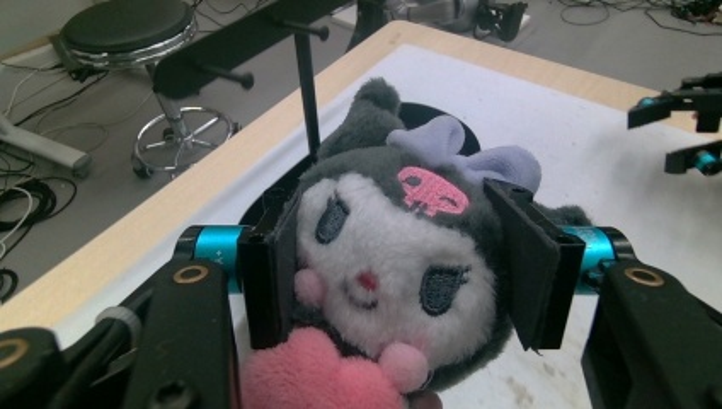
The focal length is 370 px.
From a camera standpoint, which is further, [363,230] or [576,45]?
[576,45]

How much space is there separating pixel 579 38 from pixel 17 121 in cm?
256.0

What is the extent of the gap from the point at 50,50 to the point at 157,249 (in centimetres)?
212.6

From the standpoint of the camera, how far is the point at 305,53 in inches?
11.28

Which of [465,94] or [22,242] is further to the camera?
[22,242]

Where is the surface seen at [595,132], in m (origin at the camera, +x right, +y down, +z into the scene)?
(0.287, -0.089, 0.451)

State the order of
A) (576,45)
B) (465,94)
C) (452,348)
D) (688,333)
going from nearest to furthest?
(688,333) → (452,348) → (465,94) → (576,45)

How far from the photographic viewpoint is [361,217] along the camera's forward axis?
0.092m

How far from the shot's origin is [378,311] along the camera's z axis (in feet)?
0.279

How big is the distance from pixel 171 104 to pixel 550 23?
6.336 ft

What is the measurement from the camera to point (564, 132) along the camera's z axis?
1.479 feet

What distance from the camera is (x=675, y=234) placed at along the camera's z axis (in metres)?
0.353

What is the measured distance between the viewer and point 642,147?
0.433 metres

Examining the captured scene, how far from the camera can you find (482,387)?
0.872 ft

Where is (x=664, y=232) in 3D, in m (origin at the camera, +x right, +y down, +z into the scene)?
(0.294, 0.027, 0.355)

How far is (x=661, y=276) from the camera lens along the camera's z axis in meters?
0.068

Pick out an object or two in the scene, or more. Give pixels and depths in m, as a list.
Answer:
- small plush toy (392, 247): 0.085 m

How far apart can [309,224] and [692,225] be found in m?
0.431
